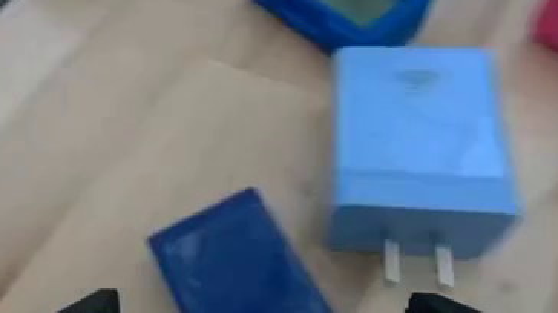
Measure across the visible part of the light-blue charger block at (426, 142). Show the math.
Physical span ≈ 6.0 cm
Edges: (423, 254), (430, 48)
Apparent span = √((430 - 423)² + (254 - 48)²) = 206 px
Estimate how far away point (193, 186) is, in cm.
16.3
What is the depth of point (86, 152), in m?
0.173
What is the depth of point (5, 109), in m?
0.187
